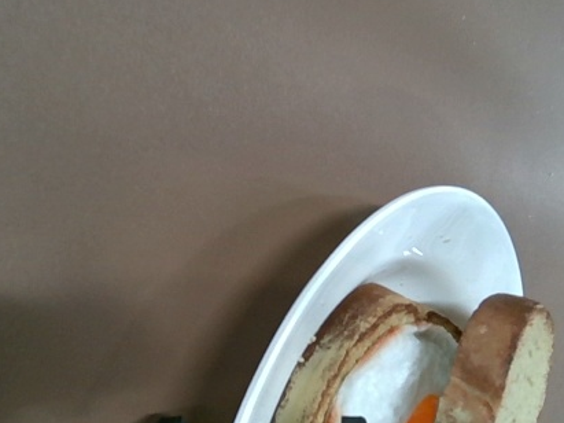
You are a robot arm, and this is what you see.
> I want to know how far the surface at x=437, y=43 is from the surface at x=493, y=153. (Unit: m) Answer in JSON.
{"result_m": 0.09}
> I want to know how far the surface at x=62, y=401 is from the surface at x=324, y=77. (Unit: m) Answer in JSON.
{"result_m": 0.14}
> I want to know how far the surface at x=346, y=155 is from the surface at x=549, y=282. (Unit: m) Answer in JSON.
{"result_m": 0.30}
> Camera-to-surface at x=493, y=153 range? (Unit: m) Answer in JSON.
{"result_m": 0.31}
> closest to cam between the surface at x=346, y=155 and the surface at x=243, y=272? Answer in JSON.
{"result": "surface at x=243, y=272"}
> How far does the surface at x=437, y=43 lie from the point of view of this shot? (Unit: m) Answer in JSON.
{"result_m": 0.25}
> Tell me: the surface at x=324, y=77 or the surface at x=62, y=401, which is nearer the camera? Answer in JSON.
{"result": "surface at x=62, y=401"}
